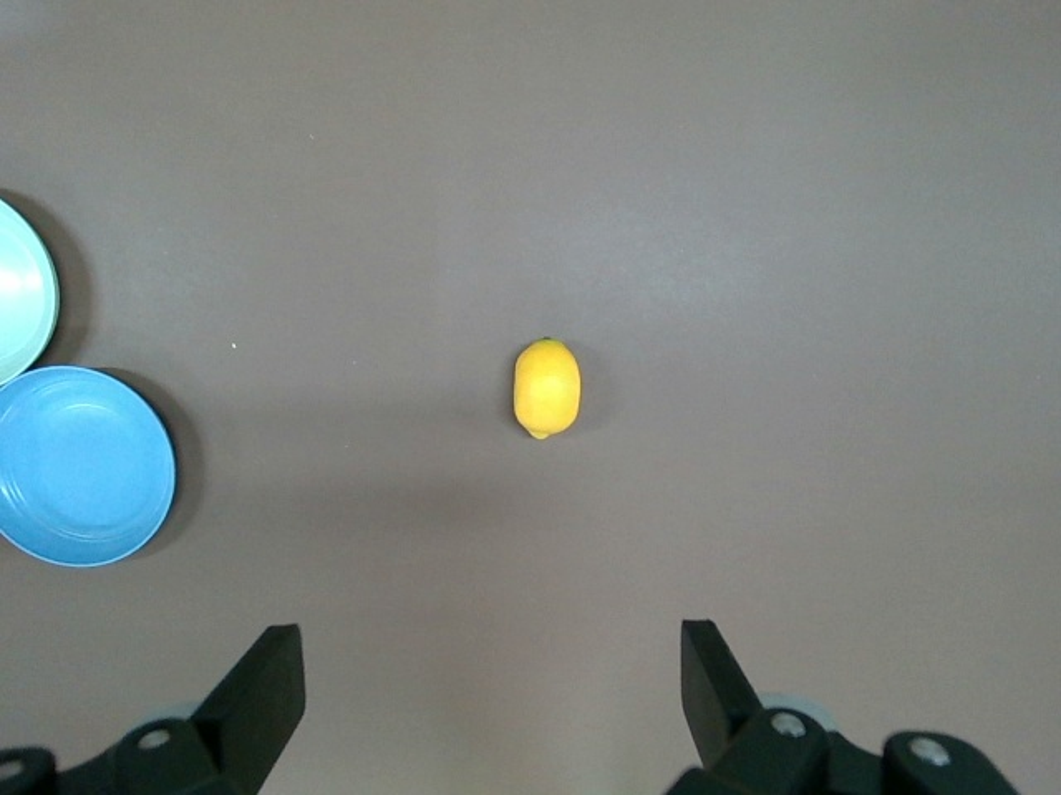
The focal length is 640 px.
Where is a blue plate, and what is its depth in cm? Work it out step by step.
Location: (87, 451)
Endpoints: (87, 370), (87, 565)
Apparent span = 565 - 370 = 195 px
Physical span ≈ 19.5 cm
Distance = focal length · physical span / apparent span = 640 · 19.5 / 195 = 64.0 cm
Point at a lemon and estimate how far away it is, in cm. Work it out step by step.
Location: (547, 390)
Endpoints: (547, 338), (547, 436)
Apparent span = 436 - 338 = 98 px
Physical span ≈ 8.7 cm
Distance = focal length · physical span / apparent span = 640 · 8.7 / 98 = 56.8 cm
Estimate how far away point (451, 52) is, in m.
0.586
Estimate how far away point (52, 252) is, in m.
0.616
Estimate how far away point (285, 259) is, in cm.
61.3
